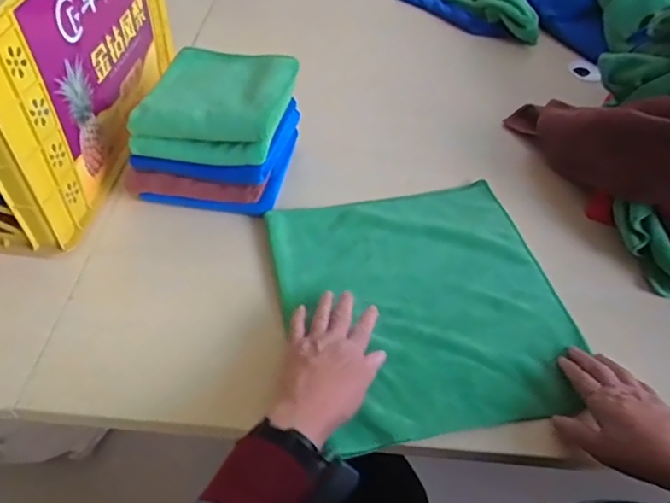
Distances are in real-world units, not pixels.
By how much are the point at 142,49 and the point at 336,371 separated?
61.4cm

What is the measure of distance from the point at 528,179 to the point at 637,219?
0.191 m

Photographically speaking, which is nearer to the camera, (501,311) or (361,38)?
(501,311)

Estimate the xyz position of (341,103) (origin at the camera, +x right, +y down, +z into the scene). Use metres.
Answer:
(0.015, -0.315, 1.208)

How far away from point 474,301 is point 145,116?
1.445 feet

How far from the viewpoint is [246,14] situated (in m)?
1.309

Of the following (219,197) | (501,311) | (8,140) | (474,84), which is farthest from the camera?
(474,84)

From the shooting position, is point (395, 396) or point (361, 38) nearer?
point (395, 396)

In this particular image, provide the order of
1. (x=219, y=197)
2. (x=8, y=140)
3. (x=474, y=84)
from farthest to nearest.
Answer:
(x=474, y=84), (x=219, y=197), (x=8, y=140)

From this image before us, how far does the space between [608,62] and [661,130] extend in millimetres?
235

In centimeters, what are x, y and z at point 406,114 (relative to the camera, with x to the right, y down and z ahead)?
(14.4, -27.6, 113.6)

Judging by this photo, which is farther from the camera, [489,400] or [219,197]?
[219,197]

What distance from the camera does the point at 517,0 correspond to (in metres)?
1.078

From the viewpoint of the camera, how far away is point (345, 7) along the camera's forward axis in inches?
46.97

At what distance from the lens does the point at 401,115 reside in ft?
3.738

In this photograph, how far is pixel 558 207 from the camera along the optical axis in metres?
0.823

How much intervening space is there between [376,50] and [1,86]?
30.75 inches

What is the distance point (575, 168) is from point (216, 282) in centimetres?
53.1

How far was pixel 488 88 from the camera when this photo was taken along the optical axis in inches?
44.49

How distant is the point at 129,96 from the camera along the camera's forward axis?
2.653 ft

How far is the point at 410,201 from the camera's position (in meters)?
0.764

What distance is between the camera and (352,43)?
119.6 centimetres

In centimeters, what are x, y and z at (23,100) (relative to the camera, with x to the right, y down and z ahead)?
(-32.0, -15.5, 58.4)
